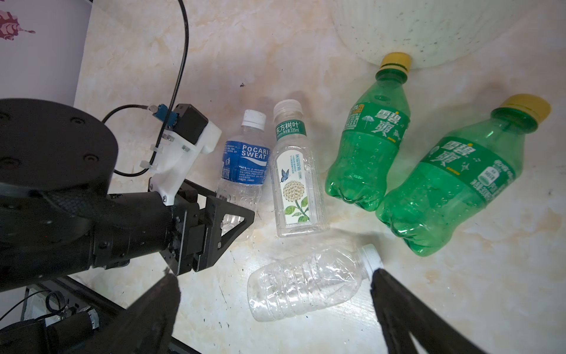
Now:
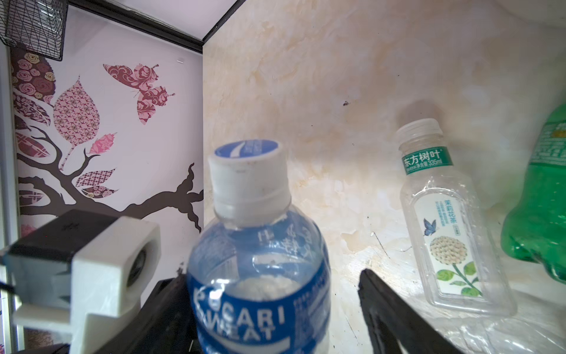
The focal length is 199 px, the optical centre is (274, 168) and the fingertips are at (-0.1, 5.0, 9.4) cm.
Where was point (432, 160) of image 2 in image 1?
[293, 128]
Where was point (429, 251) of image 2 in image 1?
[282, 193]
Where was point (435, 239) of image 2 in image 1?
[287, 183]
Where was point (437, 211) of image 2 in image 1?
[290, 163]
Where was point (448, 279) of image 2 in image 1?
[291, 212]
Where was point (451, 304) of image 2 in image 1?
[291, 232]
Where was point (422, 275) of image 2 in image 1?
[276, 214]
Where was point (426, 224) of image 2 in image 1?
[282, 173]
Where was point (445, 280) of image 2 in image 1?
[290, 213]
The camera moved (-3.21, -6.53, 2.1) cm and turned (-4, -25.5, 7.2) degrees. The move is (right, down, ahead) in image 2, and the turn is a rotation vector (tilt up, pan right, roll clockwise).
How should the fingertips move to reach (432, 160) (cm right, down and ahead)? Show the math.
Same point in image 1: (293, 128)
Lens distortion: small
Corrected for the turn = (293, 128) rotated by (4, 25.5, -7.2) degrees = (387, 97)
Shift in y = 97 - 160 = -63 px
Pixels from centre = 97 - 168 = -71 px
Depth = (focal length * move down - pixels from centre * move ahead) / shift = (199 * (-6.53) - (-71) * 2.1) / (-63) = (-1299.47 - (-149.1)) / (-63) = -1150.37 / (-63) = 18.3 cm
Right of the camera = (x - centre x) * depth / focal length = (432 - 274) * 18.3 / 199 = 14.5 cm
Down from the camera = (y - centre y) * depth / focal length = (160 - 168) * 18.3 / 199 = -0.7 cm
Offset = (right, down, depth) - fingertips = (14.5, -0.7, 18.3) - (-0.1, 5.0, 9.4) = (14.6, -5.7, 8.9) cm
Between the fingers? no
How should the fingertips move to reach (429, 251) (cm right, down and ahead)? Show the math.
Same point in image 1: (282, 193)
Lens distortion: small
Corrected for the turn = (282, 193) rotated by (4, 25.5, -7.2) degrees = (381, 174)
Shift in y = 174 - 251 = -77 px
Pixels from centre = 174 - 168 = 6 px
Depth = (focal length * move down - pixels from centre * move ahead) / shift = (199 * (-6.53) - 6 * 2.1) / (-77) = (-1299.47 - 12.6) / (-77) = -1312.07 / (-77) = 17.0 cm
Right of the camera: about 13.3 cm
Down from the camera: about 6.7 cm
Offset = (right, down, depth) - fingertips = (13.3, 6.7, 17.0) - (-0.1, 5.0, 9.4) = (13.4, 1.7, 7.6) cm
Between the fingers? no
